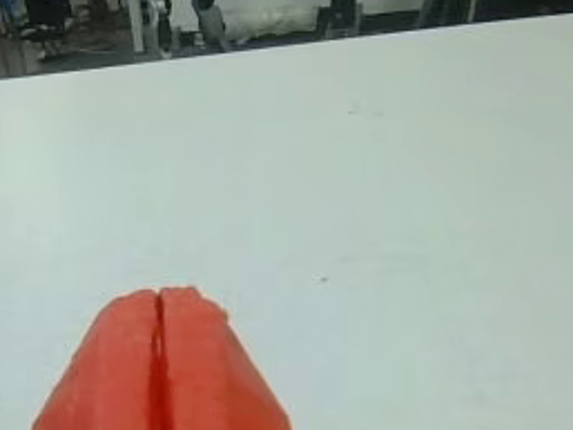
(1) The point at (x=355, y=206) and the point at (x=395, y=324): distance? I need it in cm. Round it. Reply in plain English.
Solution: Straight-line distance, the point at (x=355, y=206) to the point at (x=395, y=324): 11 cm.
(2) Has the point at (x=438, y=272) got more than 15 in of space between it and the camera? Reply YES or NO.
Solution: NO
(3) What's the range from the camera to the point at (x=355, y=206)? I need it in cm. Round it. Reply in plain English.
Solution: From the lens, the point at (x=355, y=206) is about 37 cm away.
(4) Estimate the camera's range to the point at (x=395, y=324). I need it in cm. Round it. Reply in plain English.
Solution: The range from the camera to the point at (x=395, y=324) is 27 cm.
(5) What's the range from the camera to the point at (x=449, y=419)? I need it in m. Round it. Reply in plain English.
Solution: In camera coordinates, the point at (x=449, y=419) has a depth of 0.22 m.
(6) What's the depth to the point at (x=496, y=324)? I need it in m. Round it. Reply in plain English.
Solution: Looking through the camera, the point at (x=496, y=324) is about 0.27 m away.
